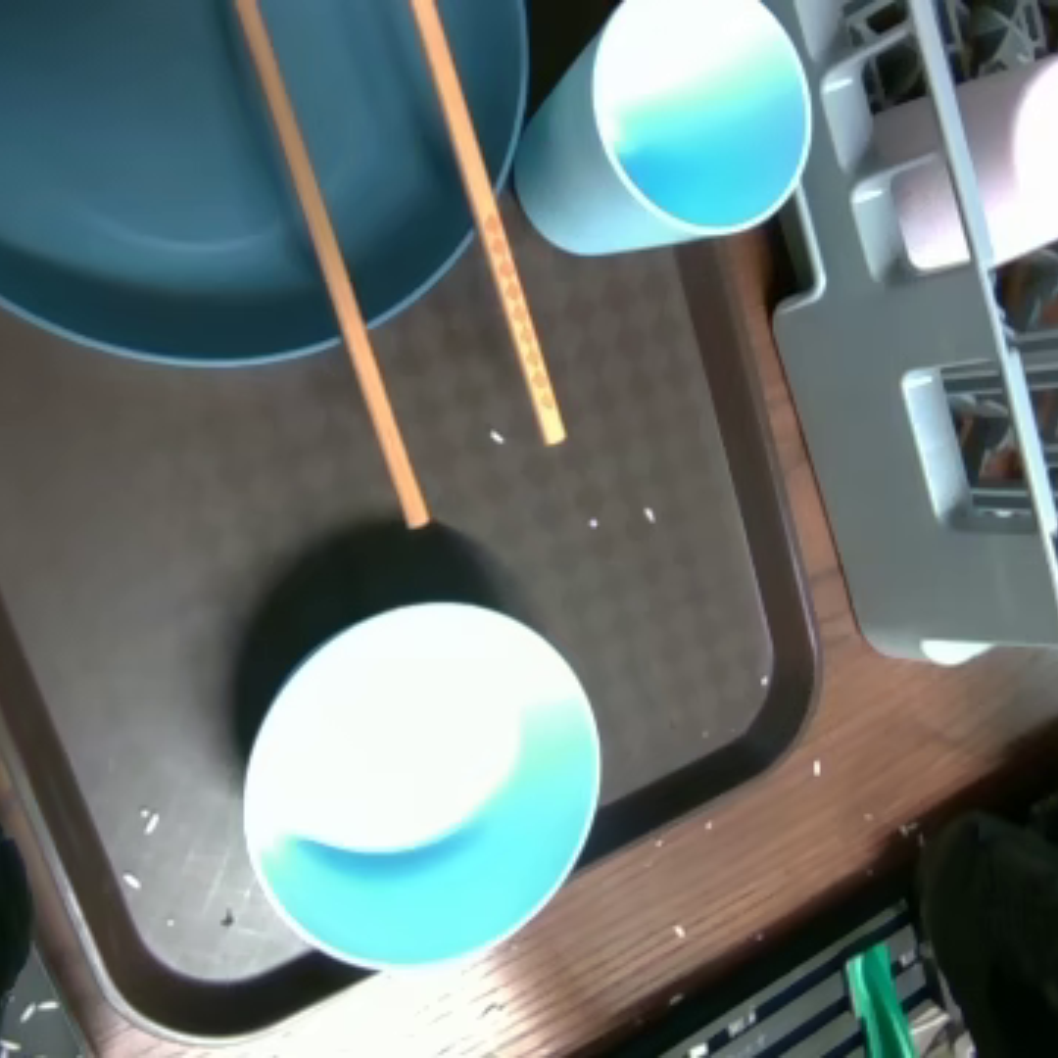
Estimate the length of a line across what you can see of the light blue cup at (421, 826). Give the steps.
Physical span: about 11.9 cm
Edges: (421, 606), (421, 965)
Span in pixels = 965 - 606 = 359 px
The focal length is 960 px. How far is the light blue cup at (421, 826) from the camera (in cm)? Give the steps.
Distance from the camera = focal length * physical span / span in pixels = 960 * 11.9 / 359 = 31.8 cm
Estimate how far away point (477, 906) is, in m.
0.329
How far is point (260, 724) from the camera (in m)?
0.331
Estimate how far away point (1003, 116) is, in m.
0.315
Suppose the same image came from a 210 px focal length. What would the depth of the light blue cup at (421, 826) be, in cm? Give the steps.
Distance from the camera = focal length * physical span / span in pixels = 210 * 11.9 / 359 = 7.0 cm
